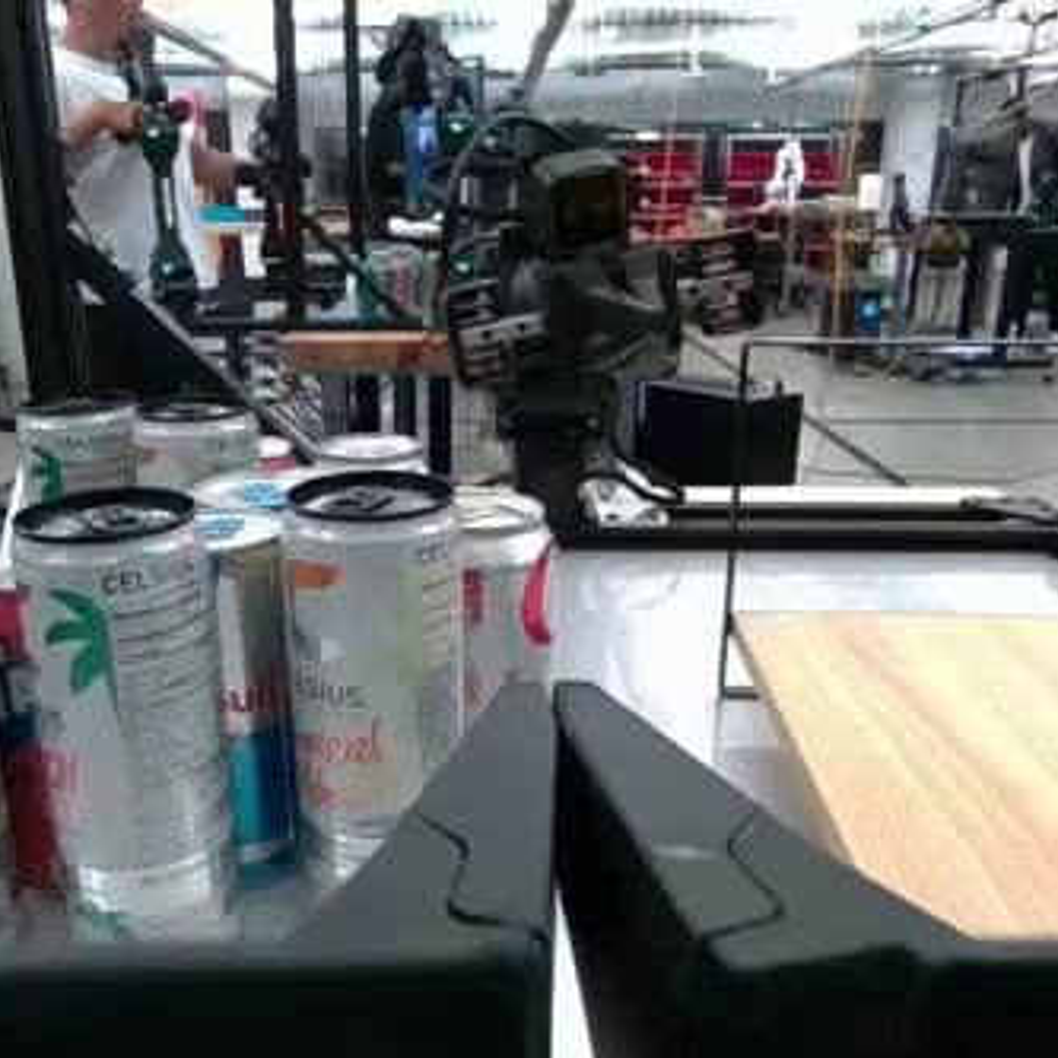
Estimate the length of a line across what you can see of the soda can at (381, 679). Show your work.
True size ≈ 5.7 cm
Opposite edges: (291, 682), (463, 677)
Size in the image = √((463 - 291)² + (682 - 677)²) = 172 px
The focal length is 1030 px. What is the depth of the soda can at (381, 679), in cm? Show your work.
Distance from the camera = focal length · true size / size in the image = 1030 · 5.7 / 172 = 34.1 cm
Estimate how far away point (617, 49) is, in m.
4.046
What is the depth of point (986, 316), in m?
4.272
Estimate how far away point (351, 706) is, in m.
0.332
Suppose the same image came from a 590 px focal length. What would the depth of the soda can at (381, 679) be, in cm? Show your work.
Distance from the camera = focal length · true size / size in the image = 590 · 5.7 / 172 = 19.6 cm
